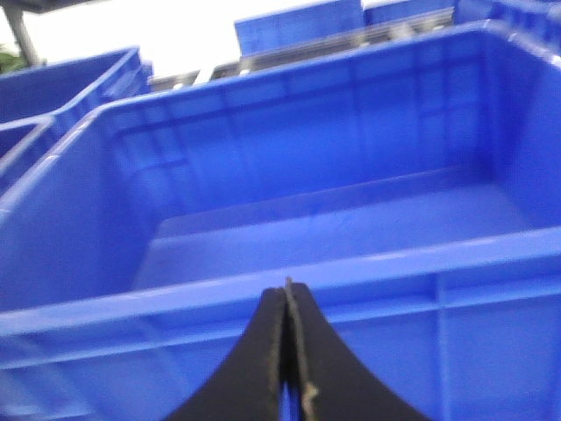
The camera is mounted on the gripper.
* **the blue crate at (384, 175) left/right of gripper:** Right.
